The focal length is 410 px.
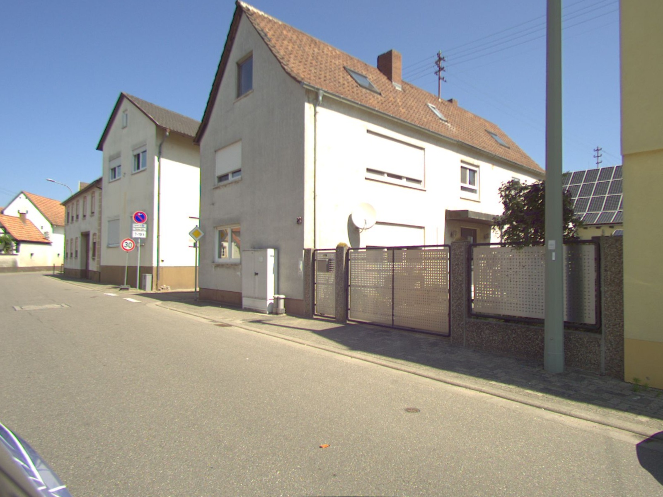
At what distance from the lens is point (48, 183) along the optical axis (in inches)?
1452

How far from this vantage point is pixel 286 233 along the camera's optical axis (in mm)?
11297

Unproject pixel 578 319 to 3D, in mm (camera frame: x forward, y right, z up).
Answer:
(5845, 3596, -1002)

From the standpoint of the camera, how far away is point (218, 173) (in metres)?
15.0

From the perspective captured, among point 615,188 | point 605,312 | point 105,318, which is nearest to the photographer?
point 605,312

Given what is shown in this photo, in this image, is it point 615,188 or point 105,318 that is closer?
point 105,318

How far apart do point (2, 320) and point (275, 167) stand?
7.55m

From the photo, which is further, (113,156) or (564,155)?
(113,156)

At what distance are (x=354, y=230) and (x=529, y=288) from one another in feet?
20.2

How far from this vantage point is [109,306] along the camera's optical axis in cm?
1403

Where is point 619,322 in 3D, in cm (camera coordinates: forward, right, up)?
(521, 375, -93)

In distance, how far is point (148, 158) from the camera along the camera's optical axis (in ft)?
68.8

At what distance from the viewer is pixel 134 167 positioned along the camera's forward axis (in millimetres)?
22729

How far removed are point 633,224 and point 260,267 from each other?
871cm

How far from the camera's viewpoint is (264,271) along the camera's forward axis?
11.4 m

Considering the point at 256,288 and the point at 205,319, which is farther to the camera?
the point at 256,288

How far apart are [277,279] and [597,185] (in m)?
29.6

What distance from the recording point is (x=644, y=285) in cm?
498

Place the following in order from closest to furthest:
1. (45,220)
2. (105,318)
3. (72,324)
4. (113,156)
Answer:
(72,324)
(105,318)
(113,156)
(45,220)

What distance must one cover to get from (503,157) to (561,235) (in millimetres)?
13800

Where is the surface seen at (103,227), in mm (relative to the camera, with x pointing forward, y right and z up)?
(25393, -13595, 1242)

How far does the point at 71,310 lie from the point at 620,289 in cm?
1370

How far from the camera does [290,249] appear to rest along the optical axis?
36.5 feet
